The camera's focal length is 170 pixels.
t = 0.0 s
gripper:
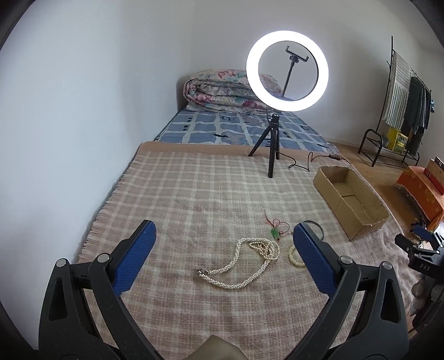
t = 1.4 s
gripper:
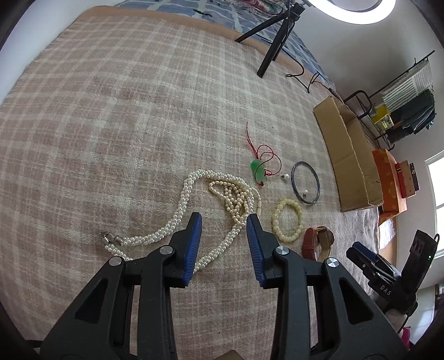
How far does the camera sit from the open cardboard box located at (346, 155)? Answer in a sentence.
That's 26.8 cm.
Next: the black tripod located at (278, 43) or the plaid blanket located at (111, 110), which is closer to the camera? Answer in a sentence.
That's the plaid blanket.
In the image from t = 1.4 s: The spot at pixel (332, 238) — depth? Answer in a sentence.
Its depth is about 21.2 cm.
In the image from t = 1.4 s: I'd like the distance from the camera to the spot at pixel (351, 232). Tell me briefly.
Depth: 28.0 cm.
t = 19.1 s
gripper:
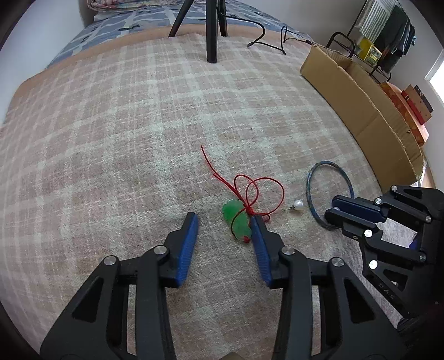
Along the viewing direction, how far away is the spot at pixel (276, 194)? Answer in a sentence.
That's 13.6 cm.
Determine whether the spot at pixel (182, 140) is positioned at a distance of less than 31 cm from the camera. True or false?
True
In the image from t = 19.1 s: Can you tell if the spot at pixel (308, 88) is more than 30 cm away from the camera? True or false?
False
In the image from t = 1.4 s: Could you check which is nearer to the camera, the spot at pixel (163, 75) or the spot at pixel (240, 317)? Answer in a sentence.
The spot at pixel (240, 317) is the nearer one.
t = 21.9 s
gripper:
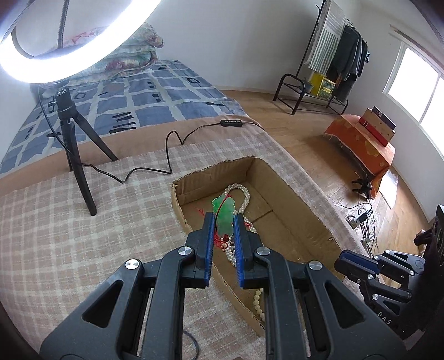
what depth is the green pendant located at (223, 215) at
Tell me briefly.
Approximately 12.3 cm.
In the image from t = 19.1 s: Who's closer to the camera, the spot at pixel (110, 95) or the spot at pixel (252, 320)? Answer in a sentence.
The spot at pixel (252, 320) sits closer.
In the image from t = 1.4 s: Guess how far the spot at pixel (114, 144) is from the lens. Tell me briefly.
14.7 cm.
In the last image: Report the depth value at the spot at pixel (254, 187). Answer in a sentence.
The spot at pixel (254, 187) sits about 32.7 cm away.
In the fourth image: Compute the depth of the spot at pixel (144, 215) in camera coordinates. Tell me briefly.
Estimated at 24.9 cm.
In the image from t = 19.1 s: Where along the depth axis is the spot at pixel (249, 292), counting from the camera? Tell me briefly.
Approximately 10.0 cm.
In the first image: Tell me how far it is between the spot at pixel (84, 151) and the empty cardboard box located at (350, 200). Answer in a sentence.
The distance is about 77.4 cm.
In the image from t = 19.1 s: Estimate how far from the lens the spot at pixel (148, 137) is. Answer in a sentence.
It's roughly 14.0 cm from the lens.
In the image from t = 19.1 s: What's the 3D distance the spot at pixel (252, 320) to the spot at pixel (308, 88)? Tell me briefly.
30.2 cm or so.
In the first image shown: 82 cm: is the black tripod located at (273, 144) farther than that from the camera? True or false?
False
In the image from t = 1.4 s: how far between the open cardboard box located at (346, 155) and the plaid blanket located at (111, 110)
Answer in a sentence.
I'd say 38.6 cm.
